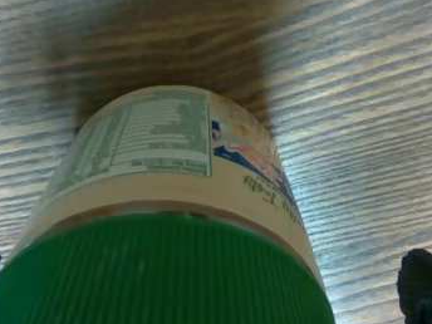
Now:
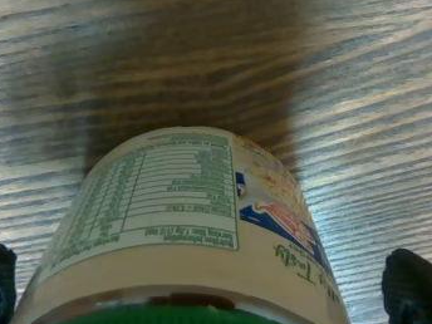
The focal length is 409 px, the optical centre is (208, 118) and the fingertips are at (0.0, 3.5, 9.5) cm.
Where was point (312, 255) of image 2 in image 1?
[277, 187]
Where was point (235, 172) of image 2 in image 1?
[211, 120]
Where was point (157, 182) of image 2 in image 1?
[141, 128]
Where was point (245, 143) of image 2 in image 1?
[222, 99]
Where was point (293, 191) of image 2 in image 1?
[265, 142]
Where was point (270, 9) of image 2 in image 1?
out of view
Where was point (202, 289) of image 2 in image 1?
[178, 204]
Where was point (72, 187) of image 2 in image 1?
[63, 146]
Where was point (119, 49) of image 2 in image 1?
[106, 15]
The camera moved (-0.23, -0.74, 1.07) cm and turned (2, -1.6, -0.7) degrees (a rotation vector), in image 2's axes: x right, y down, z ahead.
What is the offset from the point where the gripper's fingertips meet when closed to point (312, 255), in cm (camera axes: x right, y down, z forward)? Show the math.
In image 1: (277, 187)
Lens distortion: small
Corrected for the turn = (277, 187) rotated by (-2, 1.6, 0.7) degrees = (288, 203)
Parallax in y = 203 - 255 = -52 px
Pixels from centre = 203 - 118 = 85 px
Depth = (focal length * move down - pixels from centre * move ahead) / parallax = (409 * (-0.74) - 85 * 1.07) / (-52) = (-302.66 - 90.95) / (-52) = -393.61 / (-52) = 7.6 cm
Right of the camera = (x - centre x) * depth / focal length = (312 - 208) * 7.6 / 409 = 1.9 cm
Down from the camera = (y - centre y) * depth / focal length = (255 - 118) * 7.6 / 409 = 2.5 cm
From the fingertips = (right, down, depth) - fingertips = (1.9, 2.5, 7.6) - (0.0, 3.5, 9.5) = (1.9, -1.0, -1.9) cm
If I closed now, would that point be between the fingertips? maybe
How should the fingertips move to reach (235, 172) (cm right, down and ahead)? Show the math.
In image 1: (211, 120)
Lens distortion: small
Corrected for the turn = (211, 120) rotated by (-2, 1.6, 0.7) degrees = (222, 134)
Parallax in y = 134 - 172 = -38 px
Pixels from centre = 134 - 118 = 16 px
Depth = (focal length * move down - pixels from centre * move ahead) / parallax = (409 * (-0.74) - 16 * 1.07) / (-38) = (-302.66 - 17.12) / (-38) = -319.78 / (-38) = 8.4 cm
Right of the camera = (x - centre x) * depth / focal length = (235 - 208) * 8.4 / 409 = 0.6 cm
Down from the camera = (y - centre y) * depth / focal length = (172 - 118) * 8.4 / 409 = 1.1 cm
From the fingertips = (right, down, depth) - fingertips = (0.6, 1.1, 8.4) - (0.0, 3.5, 9.5) = (0.6, -2.4, -1.1) cm
If I closed now, would that point be between the fingertips? no
